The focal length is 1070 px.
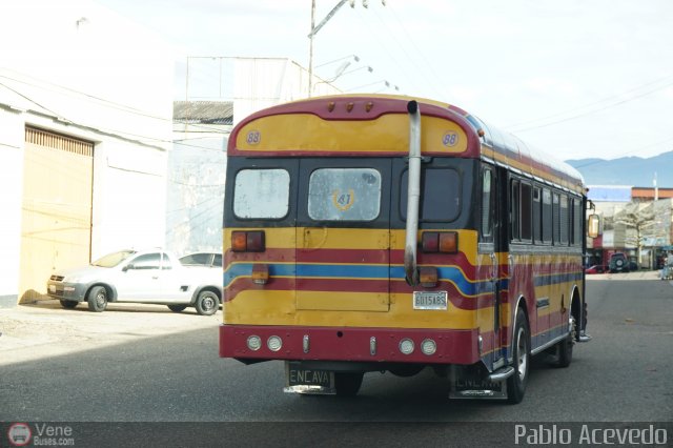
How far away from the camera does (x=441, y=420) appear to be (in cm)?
1038

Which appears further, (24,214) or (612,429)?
(24,214)

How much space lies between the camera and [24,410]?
10.6 m

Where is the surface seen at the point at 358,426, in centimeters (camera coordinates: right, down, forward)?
(20, 186, 985)

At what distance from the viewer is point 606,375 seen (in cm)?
1427

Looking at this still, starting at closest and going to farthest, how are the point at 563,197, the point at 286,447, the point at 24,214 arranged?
the point at 286,447 → the point at 563,197 → the point at 24,214

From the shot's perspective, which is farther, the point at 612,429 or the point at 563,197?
the point at 563,197

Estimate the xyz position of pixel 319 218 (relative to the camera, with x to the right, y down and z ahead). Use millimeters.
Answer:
(-161, -54, 9906)

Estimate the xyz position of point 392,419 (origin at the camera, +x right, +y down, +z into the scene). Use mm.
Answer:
(546, 1895, 10391)

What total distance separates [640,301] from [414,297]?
3057 centimetres

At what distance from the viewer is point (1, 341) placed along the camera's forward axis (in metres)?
18.5

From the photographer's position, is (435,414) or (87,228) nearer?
(435,414)

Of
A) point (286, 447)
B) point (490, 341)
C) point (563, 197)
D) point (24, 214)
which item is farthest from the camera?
point (24, 214)

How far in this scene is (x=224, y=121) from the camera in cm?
5972

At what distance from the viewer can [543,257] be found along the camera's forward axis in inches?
523

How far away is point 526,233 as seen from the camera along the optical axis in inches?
484

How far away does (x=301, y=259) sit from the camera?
9.88 meters

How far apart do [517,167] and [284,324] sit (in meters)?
3.49

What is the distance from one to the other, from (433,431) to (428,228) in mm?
1824

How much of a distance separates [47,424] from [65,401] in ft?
5.26

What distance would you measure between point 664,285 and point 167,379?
49382 millimetres

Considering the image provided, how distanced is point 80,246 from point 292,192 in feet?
68.3

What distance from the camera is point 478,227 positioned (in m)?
9.80
